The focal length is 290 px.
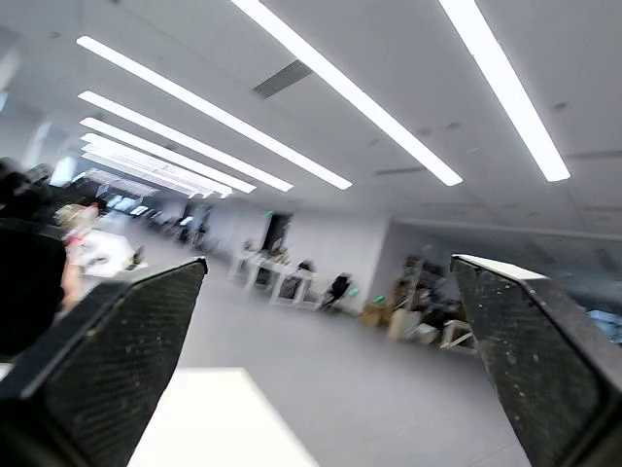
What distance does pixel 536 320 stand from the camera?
0.061 m

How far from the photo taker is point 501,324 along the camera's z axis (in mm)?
73

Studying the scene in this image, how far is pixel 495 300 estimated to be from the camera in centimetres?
7.6

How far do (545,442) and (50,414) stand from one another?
89 mm

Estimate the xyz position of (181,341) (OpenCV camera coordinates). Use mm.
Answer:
(-41, 27, 85)

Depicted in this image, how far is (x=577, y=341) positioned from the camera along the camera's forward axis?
5.3 centimetres

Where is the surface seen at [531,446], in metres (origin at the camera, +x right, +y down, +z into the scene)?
(0.045, 0.043, 0.063)

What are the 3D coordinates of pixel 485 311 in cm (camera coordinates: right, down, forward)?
(4.4, 1.7, 8.0)

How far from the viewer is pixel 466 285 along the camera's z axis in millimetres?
91

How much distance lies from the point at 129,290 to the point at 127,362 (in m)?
0.015

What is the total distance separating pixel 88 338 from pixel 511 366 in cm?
8.8

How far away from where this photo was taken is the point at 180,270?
0.269 ft

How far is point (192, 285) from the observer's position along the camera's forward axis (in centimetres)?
9.1

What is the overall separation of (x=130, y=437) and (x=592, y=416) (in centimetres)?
8.9

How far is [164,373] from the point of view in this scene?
0.253 ft

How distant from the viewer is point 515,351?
0.068 metres

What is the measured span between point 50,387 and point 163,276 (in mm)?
33

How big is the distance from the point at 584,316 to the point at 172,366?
97 millimetres
